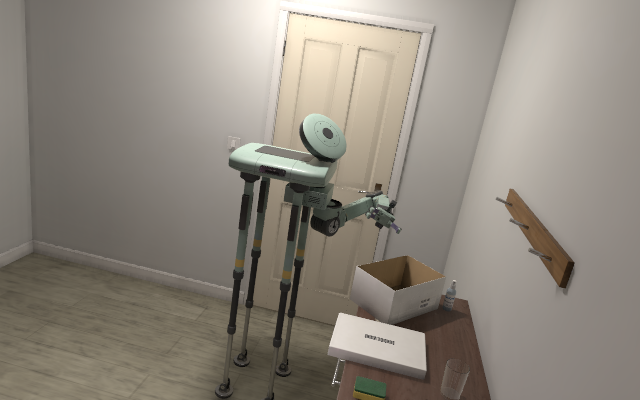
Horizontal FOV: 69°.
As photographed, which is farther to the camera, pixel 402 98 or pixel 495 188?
pixel 402 98

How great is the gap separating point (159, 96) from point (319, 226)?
61.65 inches

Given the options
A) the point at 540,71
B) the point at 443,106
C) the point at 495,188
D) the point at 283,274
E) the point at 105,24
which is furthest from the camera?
the point at 105,24

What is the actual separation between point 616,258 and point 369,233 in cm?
213.0

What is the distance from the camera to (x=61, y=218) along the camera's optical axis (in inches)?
135.77

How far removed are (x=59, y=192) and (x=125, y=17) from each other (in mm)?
1371

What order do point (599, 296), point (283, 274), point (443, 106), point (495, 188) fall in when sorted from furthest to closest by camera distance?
point (443, 106) → point (283, 274) → point (495, 188) → point (599, 296)

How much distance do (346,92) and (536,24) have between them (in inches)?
45.14

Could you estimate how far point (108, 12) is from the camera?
2.950m

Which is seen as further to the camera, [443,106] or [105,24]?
[105,24]

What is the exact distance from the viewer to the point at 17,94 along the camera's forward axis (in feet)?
10.294

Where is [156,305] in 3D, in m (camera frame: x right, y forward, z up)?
(-1.115, 3.152, -0.720)

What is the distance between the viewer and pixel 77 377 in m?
2.418

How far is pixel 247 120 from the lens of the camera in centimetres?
296.8

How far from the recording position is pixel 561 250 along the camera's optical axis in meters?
1.156

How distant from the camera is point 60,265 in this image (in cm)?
344.5

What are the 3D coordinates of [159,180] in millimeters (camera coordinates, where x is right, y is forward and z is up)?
(-1114, 3206, 135)

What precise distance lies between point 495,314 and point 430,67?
1561 mm

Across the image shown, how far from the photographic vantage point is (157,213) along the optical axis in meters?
3.280

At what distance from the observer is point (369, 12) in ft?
8.711

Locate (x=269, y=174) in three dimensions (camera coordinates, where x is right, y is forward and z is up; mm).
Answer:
(-222, 2031, 112)

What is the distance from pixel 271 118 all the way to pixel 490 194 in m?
1.437

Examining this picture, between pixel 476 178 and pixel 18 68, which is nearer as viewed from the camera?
pixel 476 178
